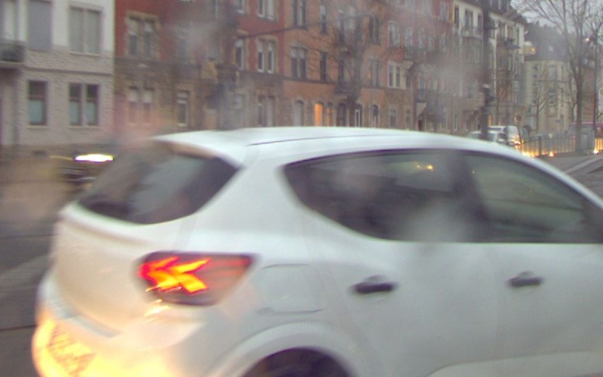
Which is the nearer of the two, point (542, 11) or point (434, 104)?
point (434, 104)

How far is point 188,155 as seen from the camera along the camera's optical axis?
112 inches

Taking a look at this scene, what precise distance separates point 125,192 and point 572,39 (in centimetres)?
3458

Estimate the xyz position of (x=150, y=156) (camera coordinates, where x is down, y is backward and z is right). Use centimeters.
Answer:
(-12, -278, -56)

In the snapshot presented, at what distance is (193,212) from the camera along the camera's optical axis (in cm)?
284

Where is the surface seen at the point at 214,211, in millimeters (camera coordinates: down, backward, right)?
(82, -2908, -342)

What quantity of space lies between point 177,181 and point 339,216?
697mm

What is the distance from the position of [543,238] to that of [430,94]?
15.2 metres

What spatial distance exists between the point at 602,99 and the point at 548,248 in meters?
39.9

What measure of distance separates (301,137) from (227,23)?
4317 centimetres

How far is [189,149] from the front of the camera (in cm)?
287

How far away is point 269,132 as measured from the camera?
3.10 meters

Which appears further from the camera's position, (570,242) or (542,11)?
(542,11)

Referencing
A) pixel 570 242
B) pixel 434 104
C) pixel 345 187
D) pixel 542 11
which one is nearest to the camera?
pixel 345 187

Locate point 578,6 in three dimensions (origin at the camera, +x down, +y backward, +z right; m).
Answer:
(-8.28, -35.00, 13.07)

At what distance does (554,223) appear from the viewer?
3.82 meters

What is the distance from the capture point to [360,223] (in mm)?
3141

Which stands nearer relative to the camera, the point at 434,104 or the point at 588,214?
the point at 588,214

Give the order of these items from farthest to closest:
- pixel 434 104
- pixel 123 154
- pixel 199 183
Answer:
1. pixel 434 104
2. pixel 199 183
3. pixel 123 154

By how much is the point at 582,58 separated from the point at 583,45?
0.64m

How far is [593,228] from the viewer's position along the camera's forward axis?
13.1 ft

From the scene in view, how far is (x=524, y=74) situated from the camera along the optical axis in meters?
24.9

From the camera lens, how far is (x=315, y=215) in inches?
127
